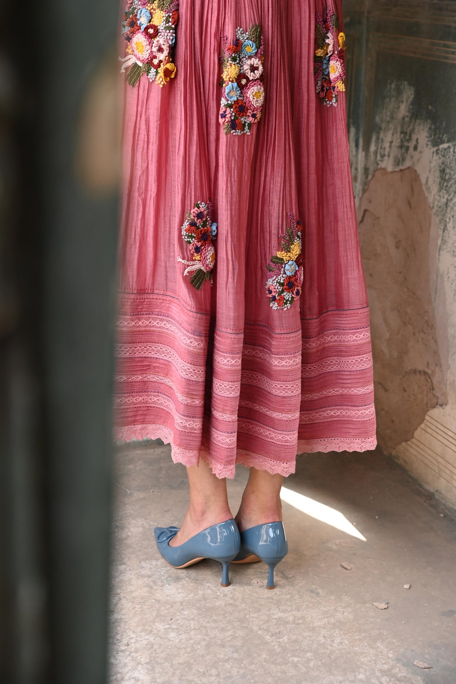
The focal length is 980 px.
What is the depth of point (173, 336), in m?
1.993
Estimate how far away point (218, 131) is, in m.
1.867
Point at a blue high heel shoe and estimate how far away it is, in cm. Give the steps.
Pixel: (202, 546)
Opposite edges: (157, 546), (240, 546)
Span in pixels = 240 − 157 = 83 px
Real span ≈ 17.5 cm
Depth = focal length × real span ÷ span in pixels = 980 × 17.5 ÷ 83 = 206.6 cm
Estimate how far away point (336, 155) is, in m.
1.986
